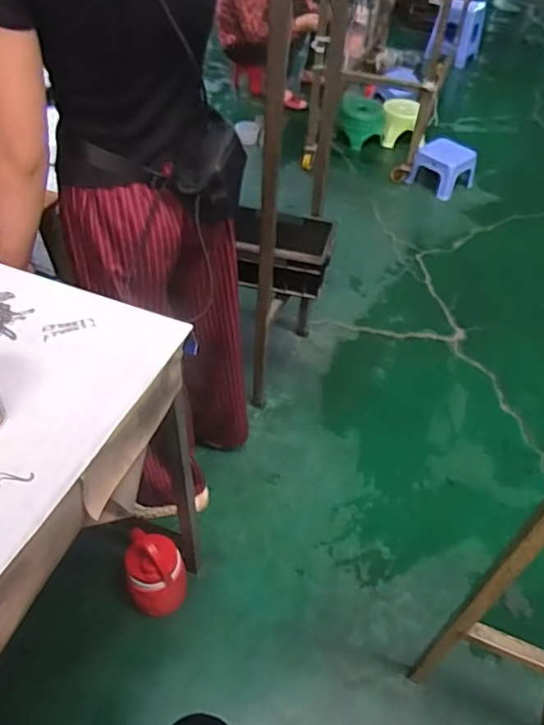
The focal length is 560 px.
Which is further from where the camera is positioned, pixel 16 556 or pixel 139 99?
pixel 139 99

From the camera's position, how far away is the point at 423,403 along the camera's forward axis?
69.05 inches

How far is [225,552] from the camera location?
1.374 metres

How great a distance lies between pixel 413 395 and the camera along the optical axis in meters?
1.779

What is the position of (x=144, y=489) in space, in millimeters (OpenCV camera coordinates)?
(-320, 320, 1373)

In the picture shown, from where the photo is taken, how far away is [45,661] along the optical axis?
107.8 cm

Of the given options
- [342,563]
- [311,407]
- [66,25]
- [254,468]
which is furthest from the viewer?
[311,407]

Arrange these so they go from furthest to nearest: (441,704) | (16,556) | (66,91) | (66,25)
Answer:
(441,704) > (66,91) > (66,25) > (16,556)

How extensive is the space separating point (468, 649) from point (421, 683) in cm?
14.3

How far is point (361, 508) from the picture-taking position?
57.78 inches

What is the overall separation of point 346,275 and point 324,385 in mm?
581

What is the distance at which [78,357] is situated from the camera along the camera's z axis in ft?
2.426

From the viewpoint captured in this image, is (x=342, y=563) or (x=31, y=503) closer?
(x=31, y=503)

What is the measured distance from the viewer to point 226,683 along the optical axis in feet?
3.712

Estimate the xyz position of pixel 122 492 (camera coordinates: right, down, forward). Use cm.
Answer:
(-19.9, 17.5, 73.1)

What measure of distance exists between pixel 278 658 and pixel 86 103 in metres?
1.104

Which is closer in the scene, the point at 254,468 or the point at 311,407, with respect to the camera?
the point at 254,468

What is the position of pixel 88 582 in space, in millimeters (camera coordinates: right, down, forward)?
(-403, 484, 1175)

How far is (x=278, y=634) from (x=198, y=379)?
0.619 metres

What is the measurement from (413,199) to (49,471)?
2.342m

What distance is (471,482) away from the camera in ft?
5.059

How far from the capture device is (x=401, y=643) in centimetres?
121.2

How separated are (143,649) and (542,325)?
5.657 feet
